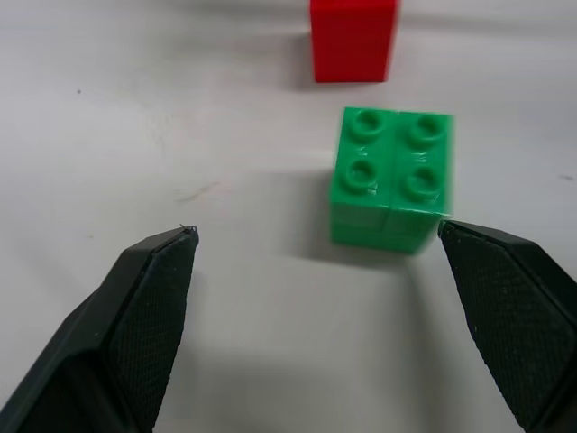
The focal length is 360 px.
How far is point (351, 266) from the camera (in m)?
0.12
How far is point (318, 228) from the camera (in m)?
0.13
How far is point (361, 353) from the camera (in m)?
0.11
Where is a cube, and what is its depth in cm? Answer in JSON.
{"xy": [392, 176], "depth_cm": 10.2}
